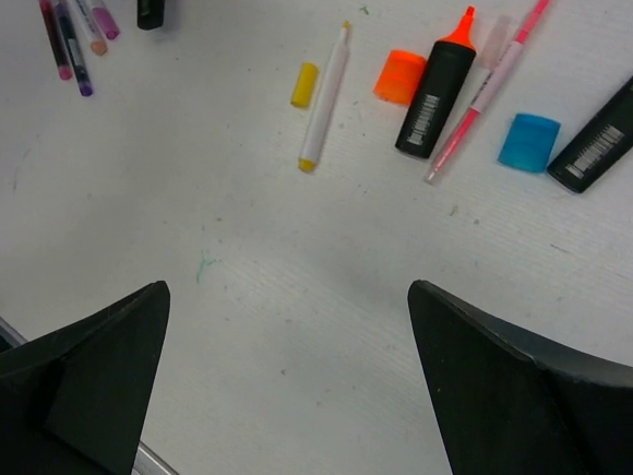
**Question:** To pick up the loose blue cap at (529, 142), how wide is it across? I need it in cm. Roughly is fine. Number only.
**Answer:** 3

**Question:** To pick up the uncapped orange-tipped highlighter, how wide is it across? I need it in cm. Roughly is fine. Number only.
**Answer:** 3

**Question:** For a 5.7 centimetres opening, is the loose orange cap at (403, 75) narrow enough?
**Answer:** Yes

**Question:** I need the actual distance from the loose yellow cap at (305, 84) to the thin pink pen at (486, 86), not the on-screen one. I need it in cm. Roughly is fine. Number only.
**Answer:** 12

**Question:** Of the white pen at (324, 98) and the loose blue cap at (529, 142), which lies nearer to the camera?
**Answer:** loose blue cap

